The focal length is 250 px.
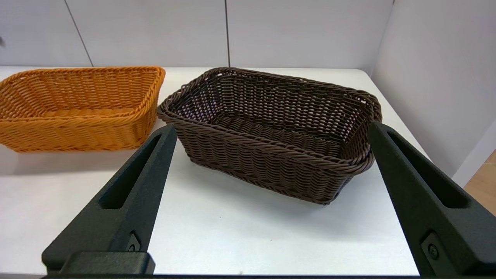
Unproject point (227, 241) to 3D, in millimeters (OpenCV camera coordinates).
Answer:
(-23, 110, 272)

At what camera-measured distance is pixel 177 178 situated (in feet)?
1.125

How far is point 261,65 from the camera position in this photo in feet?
2.084

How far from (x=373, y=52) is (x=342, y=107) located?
32.7cm

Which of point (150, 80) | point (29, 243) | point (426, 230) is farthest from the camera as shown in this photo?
point (150, 80)

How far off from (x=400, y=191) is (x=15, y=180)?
459 mm

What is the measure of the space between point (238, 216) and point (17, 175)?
0.323m

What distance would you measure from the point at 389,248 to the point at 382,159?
0.211m

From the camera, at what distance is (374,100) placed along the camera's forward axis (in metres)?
0.343

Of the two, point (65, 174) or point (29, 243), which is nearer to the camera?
point (29, 243)

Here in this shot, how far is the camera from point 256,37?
1.931ft

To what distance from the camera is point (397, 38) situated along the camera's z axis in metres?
0.515

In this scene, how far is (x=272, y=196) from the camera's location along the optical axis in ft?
1.043

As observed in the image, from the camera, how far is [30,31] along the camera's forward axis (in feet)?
1.992

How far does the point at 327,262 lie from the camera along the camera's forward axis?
0.252 m

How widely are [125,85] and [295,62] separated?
39.3cm

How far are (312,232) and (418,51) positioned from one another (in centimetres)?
39.0

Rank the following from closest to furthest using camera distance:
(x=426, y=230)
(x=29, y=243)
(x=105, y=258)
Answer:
(x=105, y=258), (x=426, y=230), (x=29, y=243)

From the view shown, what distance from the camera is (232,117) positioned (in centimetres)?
45.0

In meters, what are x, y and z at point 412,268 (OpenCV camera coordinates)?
(0.162, 0.126, 0.245)

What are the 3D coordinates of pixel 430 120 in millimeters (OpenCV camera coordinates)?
(304, -35, 416)

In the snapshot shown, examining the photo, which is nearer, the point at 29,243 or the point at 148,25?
the point at 29,243

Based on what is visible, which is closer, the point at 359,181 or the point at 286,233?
the point at 286,233
